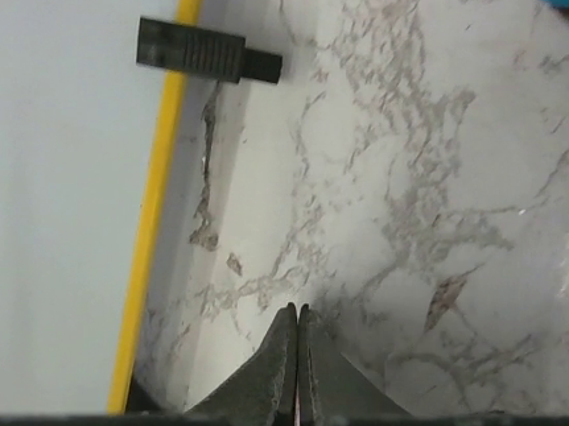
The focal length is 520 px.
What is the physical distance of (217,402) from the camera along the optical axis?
0.082 meters

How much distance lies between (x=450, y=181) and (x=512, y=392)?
50 mm

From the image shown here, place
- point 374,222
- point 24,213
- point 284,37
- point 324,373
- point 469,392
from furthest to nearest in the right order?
point 24,213, point 284,37, point 374,222, point 469,392, point 324,373

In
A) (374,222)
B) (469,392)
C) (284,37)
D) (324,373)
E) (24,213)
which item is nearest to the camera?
(324,373)

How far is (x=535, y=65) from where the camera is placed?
0.107 metres

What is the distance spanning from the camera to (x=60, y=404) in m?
0.213

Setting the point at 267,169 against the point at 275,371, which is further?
the point at 267,169

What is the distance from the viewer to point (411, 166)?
5.06 inches

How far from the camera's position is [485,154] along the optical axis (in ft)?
0.377

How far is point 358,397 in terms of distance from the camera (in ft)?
0.272

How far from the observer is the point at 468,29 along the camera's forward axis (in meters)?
0.118

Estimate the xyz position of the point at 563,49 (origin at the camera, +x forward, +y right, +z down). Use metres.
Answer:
(0.103, 0.056, -0.033)

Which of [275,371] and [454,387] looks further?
[454,387]

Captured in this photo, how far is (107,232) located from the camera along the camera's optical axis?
0.188m

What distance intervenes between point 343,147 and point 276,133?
0.093ft

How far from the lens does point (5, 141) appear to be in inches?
7.37

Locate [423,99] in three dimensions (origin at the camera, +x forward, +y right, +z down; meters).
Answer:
(0.127, 0.034, -0.028)

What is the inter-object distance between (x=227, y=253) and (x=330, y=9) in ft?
0.282

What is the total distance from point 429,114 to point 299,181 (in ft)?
0.153

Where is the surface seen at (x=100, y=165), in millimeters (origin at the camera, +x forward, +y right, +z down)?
(181, -63, -16)

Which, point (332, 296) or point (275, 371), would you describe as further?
point (332, 296)

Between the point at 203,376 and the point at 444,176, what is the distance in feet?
0.398

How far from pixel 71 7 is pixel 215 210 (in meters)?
0.079
